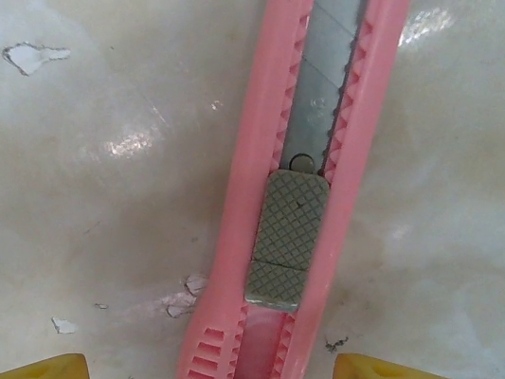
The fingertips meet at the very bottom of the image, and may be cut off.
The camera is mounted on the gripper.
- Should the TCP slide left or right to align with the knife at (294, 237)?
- right
